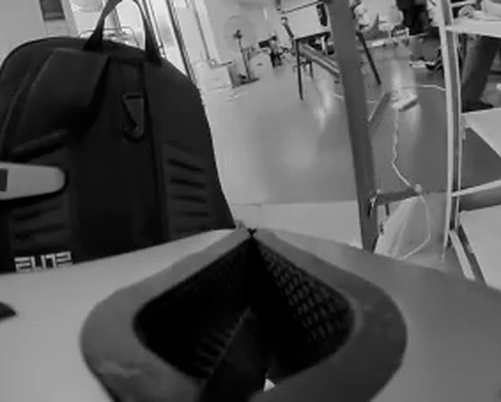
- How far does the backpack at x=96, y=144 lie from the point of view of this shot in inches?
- Depth: 9.8 inches.
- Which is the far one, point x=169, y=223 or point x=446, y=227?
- Looks like point x=446, y=227.
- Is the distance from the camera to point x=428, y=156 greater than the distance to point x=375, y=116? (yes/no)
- Yes.
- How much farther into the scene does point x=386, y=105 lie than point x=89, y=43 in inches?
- The gap is 6.4 inches.
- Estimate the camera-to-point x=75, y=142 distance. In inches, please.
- Close to 9.2 inches.
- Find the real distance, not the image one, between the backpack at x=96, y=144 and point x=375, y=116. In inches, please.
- Roughly 15.3 inches in a straight line.
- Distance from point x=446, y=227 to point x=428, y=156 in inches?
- approx 17.2 inches
